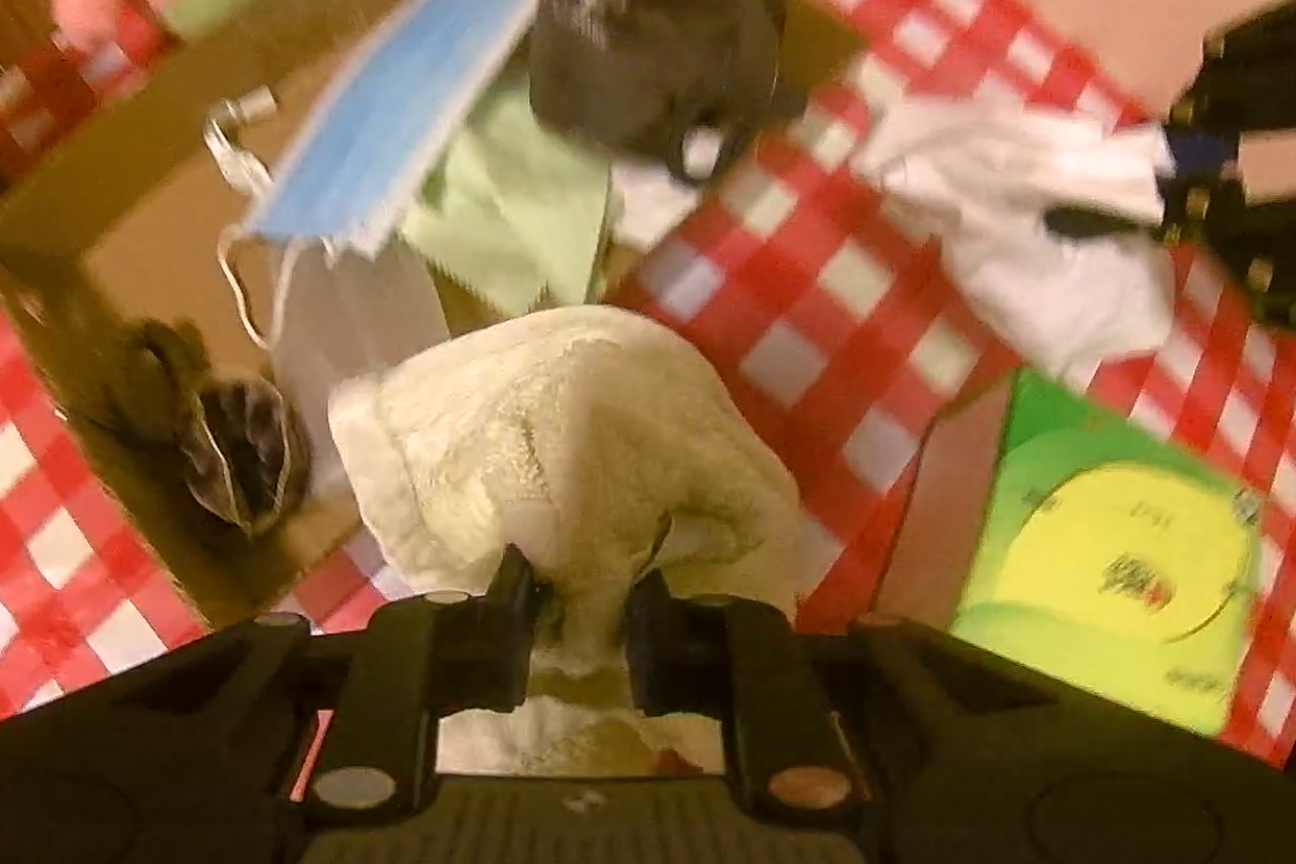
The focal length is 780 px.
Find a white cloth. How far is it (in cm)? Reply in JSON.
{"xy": [1031, 217], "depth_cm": 19.0}
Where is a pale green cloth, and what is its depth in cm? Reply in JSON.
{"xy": [521, 197], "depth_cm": 28.3}
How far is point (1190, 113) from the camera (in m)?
0.157
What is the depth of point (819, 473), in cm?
29.4
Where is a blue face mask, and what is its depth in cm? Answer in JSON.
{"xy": [405, 101], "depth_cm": 29.6}
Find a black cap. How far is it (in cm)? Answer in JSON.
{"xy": [645, 28], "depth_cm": 28.1}
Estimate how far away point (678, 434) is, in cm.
14.3
